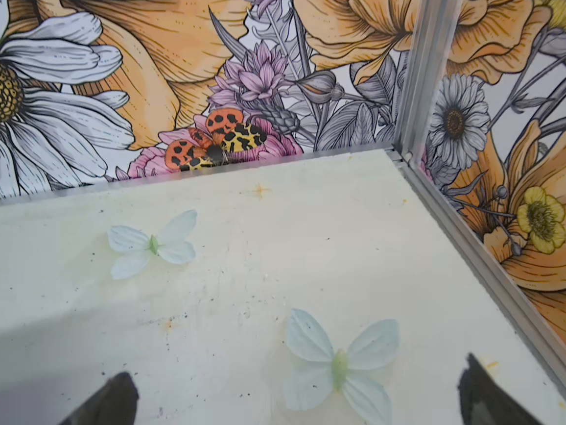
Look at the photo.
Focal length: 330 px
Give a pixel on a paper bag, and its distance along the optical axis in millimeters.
There isn't a paper bag in this view.
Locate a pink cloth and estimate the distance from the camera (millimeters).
I don't see a pink cloth.
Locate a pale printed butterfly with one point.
(338, 367)
